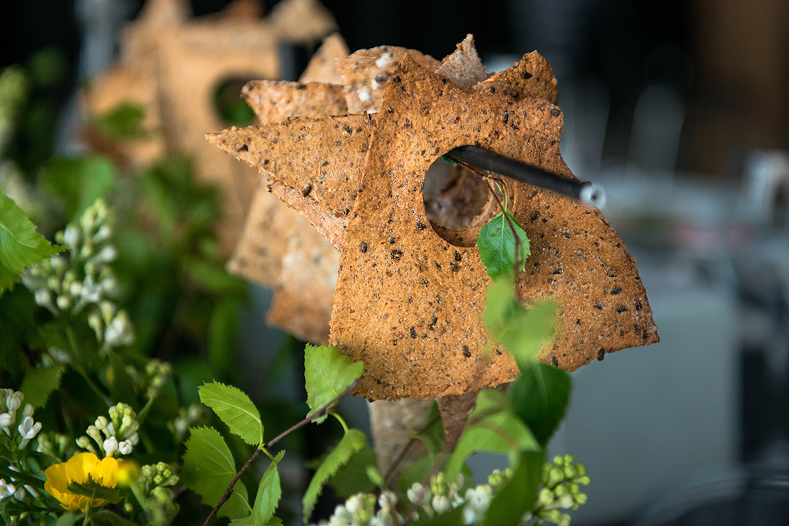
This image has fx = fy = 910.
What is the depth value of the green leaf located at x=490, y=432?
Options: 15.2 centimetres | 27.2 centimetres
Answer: 27.2 centimetres
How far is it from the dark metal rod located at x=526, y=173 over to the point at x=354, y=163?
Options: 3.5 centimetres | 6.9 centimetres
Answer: 6.9 centimetres
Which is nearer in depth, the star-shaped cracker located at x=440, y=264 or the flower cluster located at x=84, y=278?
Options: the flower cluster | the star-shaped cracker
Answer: the star-shaped cracker
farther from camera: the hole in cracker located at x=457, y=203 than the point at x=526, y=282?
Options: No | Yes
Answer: Yes
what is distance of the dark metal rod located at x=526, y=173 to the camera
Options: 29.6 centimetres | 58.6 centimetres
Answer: 29.6 centimetres
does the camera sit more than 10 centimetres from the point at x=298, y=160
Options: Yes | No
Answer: Yes
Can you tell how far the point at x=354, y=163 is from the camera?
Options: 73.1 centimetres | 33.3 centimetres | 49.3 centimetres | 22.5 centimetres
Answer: 33.3 centimetres
